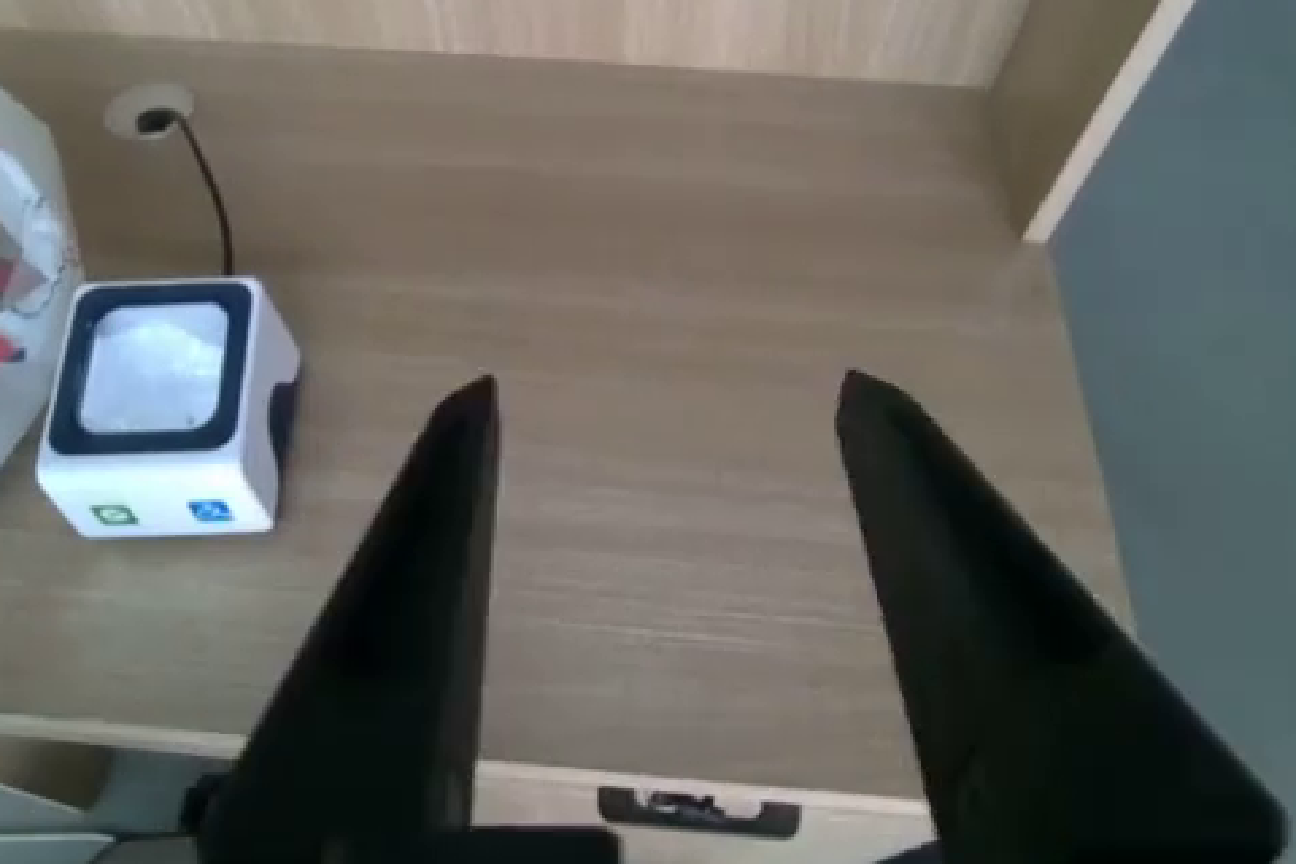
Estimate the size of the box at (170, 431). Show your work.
Actual size: about 12.1 cm
Edges: (170, 282), (170, 535)
Apparent size = 535 - 282 = 253 px
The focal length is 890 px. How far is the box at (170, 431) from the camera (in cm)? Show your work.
Depth = focal length * actual size / apparent size = 890 * 12.1 / 253 = 42.6 cm
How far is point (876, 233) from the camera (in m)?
0.53
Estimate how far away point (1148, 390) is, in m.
1.38
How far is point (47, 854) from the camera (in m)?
1.01
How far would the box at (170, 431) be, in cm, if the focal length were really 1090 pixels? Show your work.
Depth = focal length * actual size / apparent size = 1090 * 12.1 / 253 = 52.1 cm
